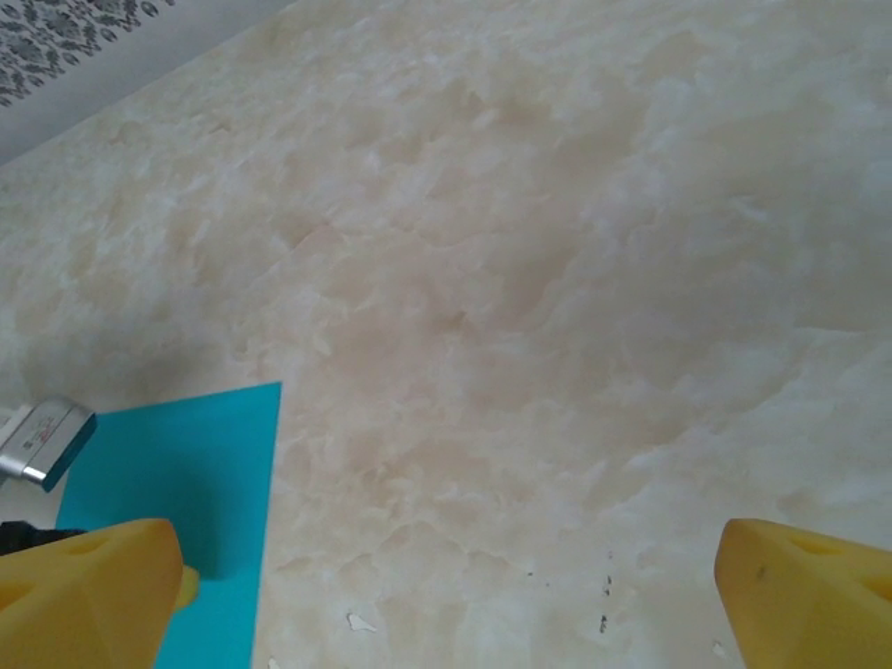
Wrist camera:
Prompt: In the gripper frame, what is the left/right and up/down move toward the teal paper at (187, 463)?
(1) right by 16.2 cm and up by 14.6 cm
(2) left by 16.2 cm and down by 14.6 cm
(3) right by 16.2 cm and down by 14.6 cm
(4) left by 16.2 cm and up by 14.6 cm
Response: 2

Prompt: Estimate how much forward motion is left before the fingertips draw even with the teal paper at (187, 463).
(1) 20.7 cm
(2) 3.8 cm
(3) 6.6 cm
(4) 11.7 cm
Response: 1

